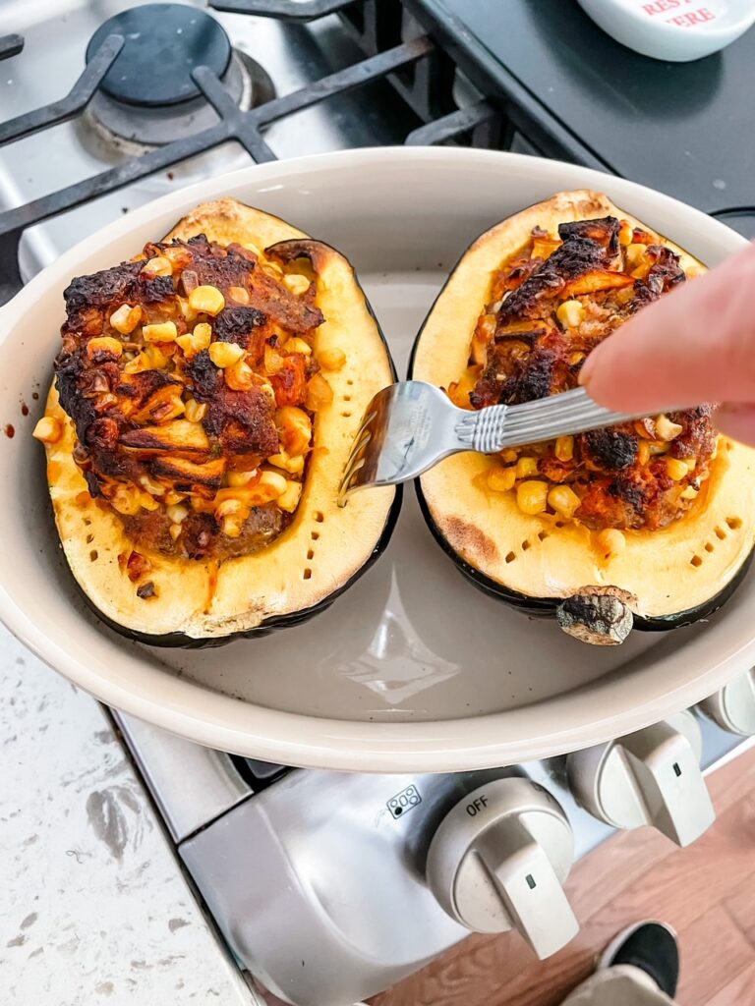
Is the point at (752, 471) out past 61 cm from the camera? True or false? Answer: false
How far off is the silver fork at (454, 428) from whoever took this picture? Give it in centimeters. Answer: 38.1 cm
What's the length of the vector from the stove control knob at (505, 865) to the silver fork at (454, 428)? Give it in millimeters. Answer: 139 mm
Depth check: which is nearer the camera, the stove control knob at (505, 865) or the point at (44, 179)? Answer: the stove control knob at (505, 865)
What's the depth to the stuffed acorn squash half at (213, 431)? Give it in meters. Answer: 0.374 m
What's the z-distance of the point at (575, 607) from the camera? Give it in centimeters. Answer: 37.5 cm
